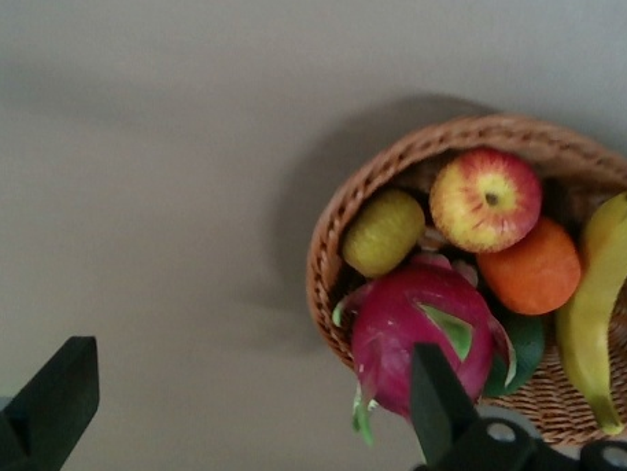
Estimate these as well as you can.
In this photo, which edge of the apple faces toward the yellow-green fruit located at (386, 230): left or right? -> left
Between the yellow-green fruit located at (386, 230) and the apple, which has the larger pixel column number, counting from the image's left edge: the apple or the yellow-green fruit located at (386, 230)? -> the apple
